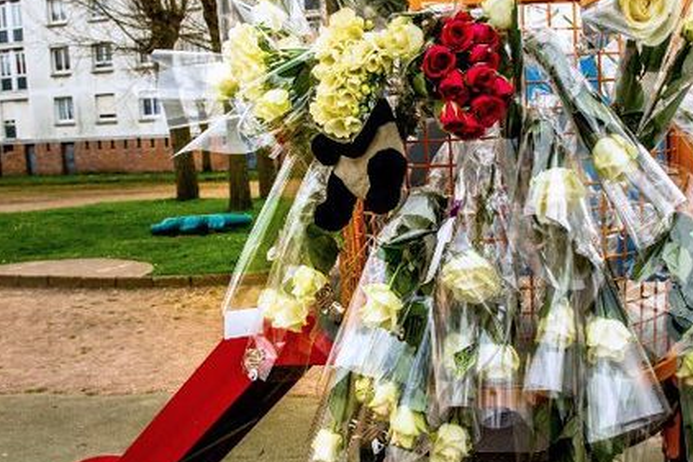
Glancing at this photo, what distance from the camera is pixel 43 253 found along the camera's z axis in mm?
12319

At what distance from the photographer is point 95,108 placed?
42.4m

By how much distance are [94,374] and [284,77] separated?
4.59 meters

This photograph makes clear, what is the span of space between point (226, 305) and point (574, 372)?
96cm

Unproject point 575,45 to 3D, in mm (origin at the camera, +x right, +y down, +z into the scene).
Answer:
(551, -446, 2233)

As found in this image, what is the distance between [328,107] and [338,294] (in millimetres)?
652

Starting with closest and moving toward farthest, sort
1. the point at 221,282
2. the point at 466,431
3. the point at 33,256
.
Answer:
the point at 466,431
the point at 221,282
the point at 33,256

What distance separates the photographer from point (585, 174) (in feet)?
6.86

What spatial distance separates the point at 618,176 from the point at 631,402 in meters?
0.48

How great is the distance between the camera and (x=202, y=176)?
32382 millimetres

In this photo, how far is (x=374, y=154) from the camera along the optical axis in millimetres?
2134

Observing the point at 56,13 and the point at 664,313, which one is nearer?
the point at 664,313

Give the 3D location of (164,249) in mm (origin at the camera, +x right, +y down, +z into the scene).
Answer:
(-2282, 238, 11827)

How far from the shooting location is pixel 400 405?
2044 mm

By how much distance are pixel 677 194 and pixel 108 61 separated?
42056 millimetres

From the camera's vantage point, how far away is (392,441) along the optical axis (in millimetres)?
2047

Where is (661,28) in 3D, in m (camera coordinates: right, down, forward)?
(0.66, -0.42, 1.93)

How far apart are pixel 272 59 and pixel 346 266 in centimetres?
62

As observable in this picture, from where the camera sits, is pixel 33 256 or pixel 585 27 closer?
pixel 585 27

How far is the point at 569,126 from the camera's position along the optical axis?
6.86 ft

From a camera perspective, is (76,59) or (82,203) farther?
(76,59)

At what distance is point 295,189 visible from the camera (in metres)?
2.37

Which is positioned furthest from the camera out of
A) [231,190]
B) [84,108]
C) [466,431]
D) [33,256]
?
[84,108]
